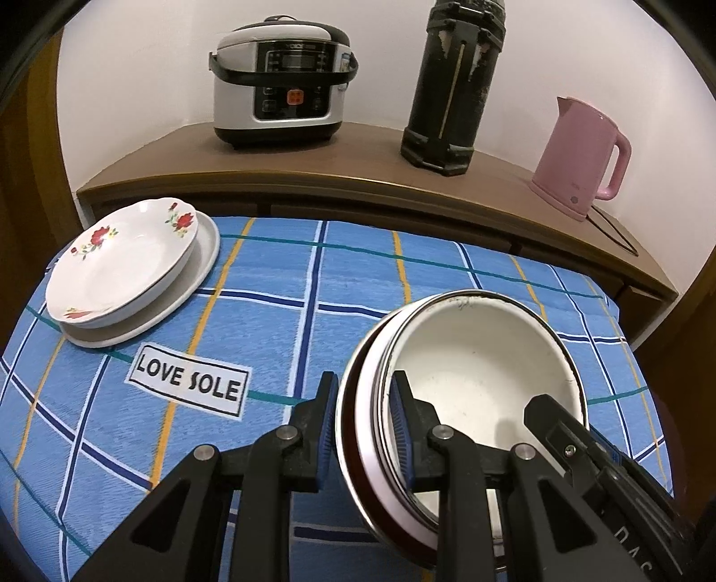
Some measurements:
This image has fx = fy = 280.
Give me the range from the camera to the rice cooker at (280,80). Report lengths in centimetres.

24.4

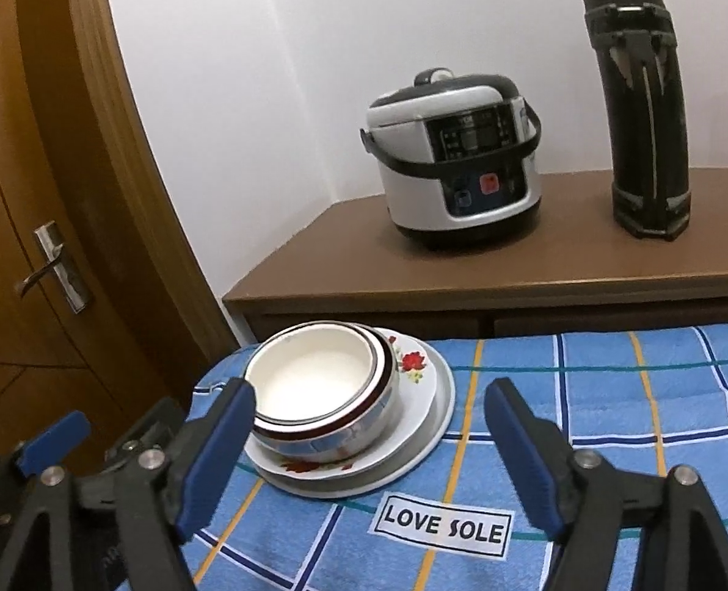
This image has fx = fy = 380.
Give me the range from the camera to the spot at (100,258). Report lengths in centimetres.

48.4

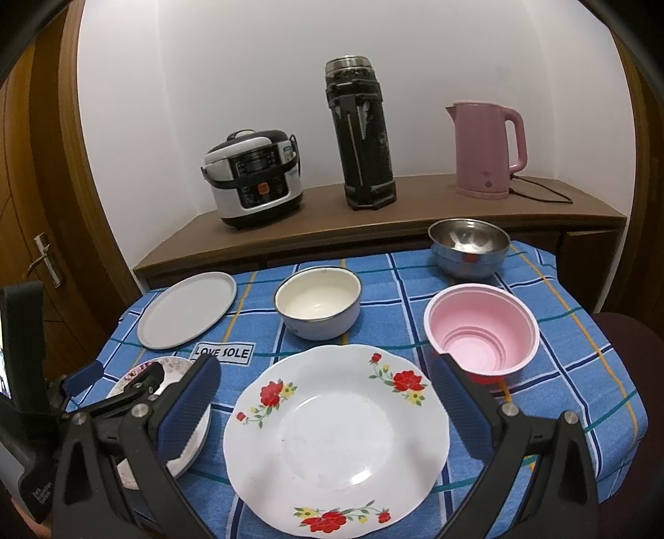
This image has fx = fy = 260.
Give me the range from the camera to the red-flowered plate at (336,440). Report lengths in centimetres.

18.2

